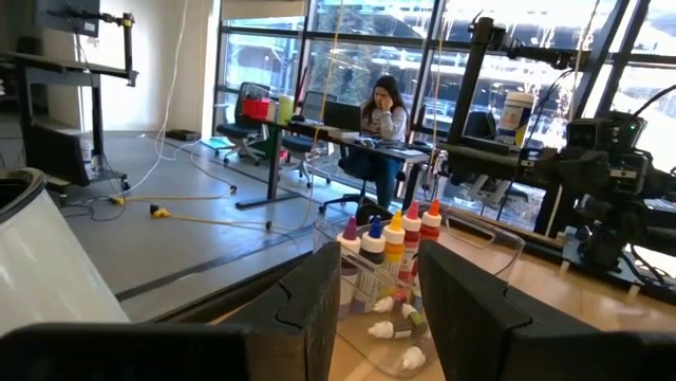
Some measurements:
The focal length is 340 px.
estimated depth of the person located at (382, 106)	263.5 cm.
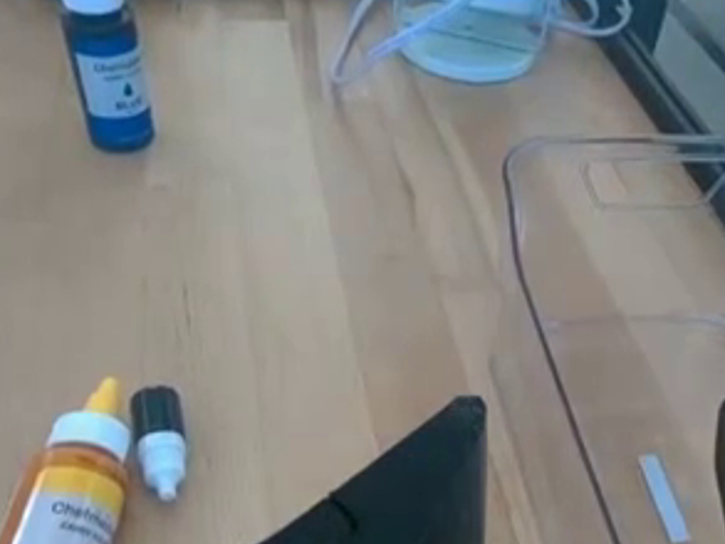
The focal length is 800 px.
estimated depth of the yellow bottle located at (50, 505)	29.0 cm.
